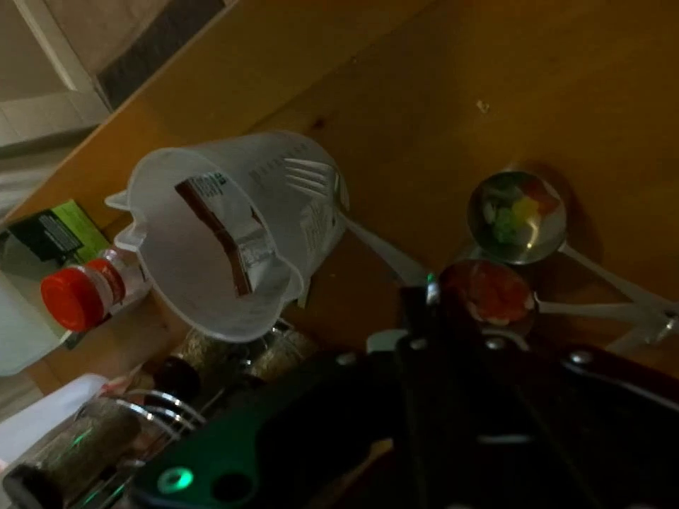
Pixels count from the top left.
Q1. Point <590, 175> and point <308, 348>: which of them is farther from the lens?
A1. point <308, 348>

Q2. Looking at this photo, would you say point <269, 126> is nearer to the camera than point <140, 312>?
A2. yep

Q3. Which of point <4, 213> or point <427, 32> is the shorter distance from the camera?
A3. point <427, 32>

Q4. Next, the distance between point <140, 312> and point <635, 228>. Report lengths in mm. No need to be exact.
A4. 522 mm

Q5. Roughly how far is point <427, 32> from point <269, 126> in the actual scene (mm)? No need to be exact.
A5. 149 mm

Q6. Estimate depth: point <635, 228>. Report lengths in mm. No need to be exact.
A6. 326 mm

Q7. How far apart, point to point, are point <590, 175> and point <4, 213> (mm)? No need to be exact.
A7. 1359 mm

